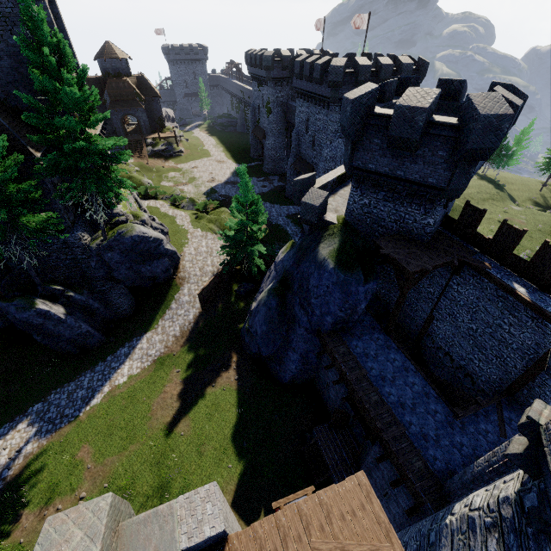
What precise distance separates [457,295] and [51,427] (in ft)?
87.8

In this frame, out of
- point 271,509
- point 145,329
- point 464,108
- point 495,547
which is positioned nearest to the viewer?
point 495,547

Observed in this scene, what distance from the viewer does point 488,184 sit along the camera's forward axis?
4803 cm

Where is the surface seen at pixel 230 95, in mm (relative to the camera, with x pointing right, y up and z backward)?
(-12838, 51229, -78250)

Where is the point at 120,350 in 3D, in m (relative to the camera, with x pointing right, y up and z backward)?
(-12.75, -6.22, -22.73)

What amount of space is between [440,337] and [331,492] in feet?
42.8

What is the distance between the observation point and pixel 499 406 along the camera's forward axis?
43.8 feet

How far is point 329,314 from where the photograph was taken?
16.5m

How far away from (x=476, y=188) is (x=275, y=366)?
4788 cm

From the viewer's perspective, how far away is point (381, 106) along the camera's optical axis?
1386 cm

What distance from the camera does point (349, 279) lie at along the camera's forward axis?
15.4 meters

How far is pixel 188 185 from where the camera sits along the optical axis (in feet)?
150

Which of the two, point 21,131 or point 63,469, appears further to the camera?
point 21,131

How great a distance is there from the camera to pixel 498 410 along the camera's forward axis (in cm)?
1322

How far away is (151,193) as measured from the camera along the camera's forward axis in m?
37.7

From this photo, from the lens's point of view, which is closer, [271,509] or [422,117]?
[422,117]

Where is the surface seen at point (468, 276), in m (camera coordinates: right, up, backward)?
(10.11, -0.07, -14.41)

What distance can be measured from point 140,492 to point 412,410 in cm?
1562

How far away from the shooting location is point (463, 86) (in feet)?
47.1

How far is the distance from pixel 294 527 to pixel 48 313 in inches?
815

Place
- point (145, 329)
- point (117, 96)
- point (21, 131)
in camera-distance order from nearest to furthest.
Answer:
point (21, 131) → point (145, 329) → point (117, 96)

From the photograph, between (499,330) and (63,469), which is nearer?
(499,330)

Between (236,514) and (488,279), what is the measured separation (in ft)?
58.3
